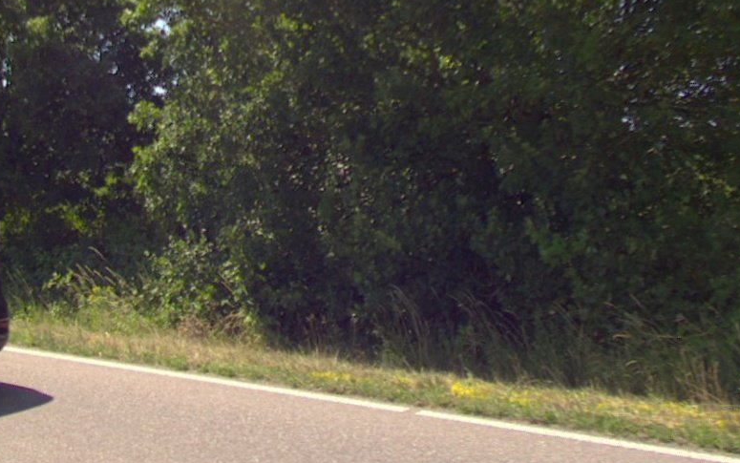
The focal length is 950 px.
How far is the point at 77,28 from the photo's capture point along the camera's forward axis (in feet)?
49.1

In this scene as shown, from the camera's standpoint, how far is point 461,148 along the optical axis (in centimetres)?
1060

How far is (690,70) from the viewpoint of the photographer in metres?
9.15

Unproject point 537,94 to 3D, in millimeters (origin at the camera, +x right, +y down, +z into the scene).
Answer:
(1474, -1226, 9140)

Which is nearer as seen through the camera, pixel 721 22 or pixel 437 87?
pixel 721 22

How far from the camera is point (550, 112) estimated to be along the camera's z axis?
1027 cm

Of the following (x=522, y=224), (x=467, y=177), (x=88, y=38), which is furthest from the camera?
(x=88, y=38)

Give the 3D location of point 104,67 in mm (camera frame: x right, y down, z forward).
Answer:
(-4181, -2537, 14607)

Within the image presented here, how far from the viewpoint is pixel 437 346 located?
1160 centimetres

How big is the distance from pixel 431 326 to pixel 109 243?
5530 mm

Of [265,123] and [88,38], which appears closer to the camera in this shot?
[265,123]

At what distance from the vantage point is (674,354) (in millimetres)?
8848

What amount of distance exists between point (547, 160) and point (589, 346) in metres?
2.63

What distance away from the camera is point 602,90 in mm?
8871

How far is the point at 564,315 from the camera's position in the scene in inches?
376

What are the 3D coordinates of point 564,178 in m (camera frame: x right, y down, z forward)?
(1.77, -0.50, 9.50)

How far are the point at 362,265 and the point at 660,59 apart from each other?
339 cm

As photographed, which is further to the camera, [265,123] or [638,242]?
[265,123]

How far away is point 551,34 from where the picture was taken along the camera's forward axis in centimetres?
912

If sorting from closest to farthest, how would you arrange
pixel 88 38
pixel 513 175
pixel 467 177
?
pixel 513 175 < pixel 467 177 < pixel 88 38

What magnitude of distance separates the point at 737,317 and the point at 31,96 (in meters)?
10.0

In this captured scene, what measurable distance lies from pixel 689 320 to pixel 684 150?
5.62ft

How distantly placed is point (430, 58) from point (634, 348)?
11.6 feet
